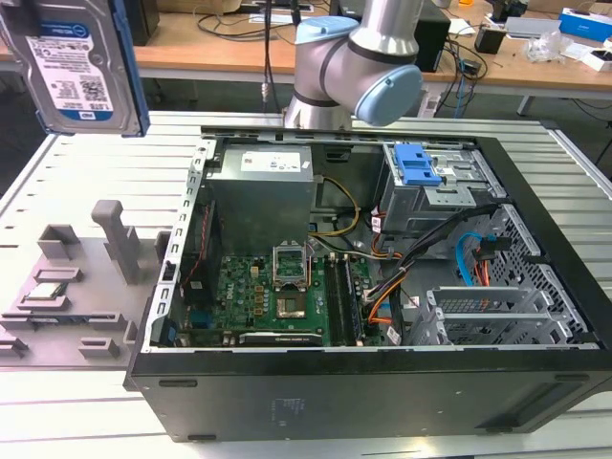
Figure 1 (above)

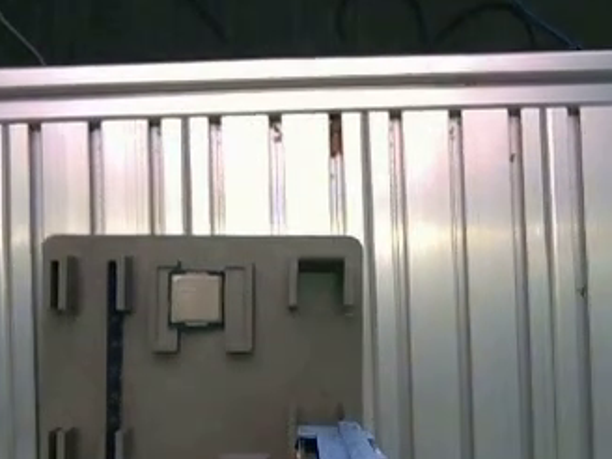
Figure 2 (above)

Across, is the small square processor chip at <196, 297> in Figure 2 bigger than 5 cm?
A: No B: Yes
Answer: A
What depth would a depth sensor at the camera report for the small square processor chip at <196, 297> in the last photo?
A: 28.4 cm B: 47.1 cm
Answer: B
